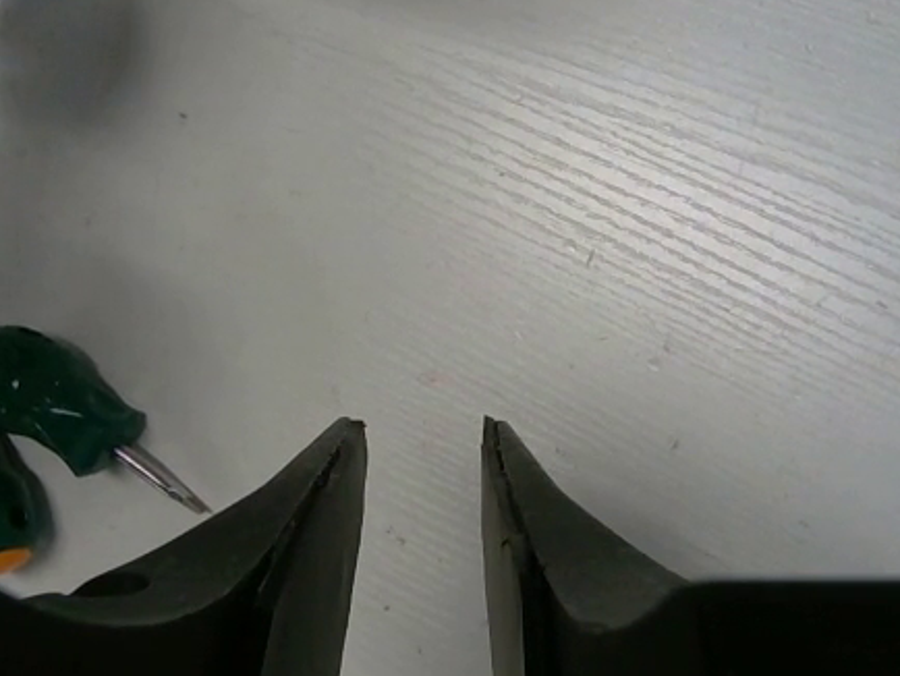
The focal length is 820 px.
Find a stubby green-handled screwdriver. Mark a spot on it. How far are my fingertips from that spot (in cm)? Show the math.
Where the fingertips would meet: pixel (422, 440), depth ≈ 14.9 cm
Stubby green-handled screwdriver: pixel (30, 380), depth ≈ 26.9 cm
Ahead = object depth − fingertip depth = 26.9 − 14.9 = 12.0 cm
Right of the fingertips ≈ -13.6 cm
Down from the fingertips ≈ -0.6 cm
Distance = √(ahead² + right² + down²) = √(12.0² + (-13.6)² + (-0.6)²) = 18.1 cm
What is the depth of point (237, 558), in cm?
8.4
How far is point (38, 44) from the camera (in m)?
0.30
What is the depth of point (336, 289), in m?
0.27
